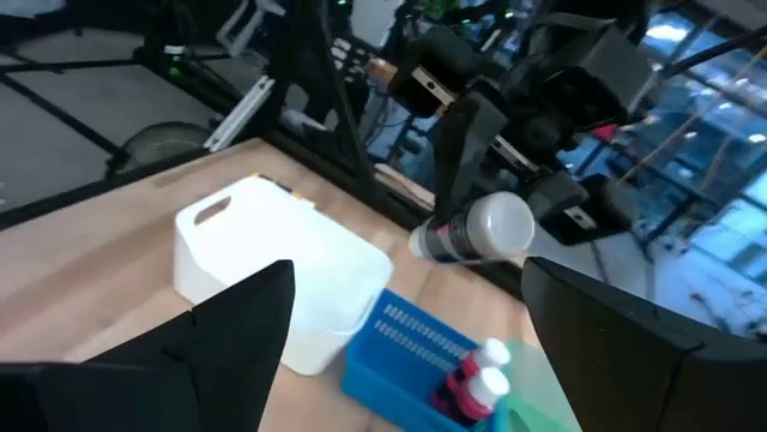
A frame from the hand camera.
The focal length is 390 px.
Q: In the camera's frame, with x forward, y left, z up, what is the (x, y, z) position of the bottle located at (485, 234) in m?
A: (0.198, -0.053, -0.010)
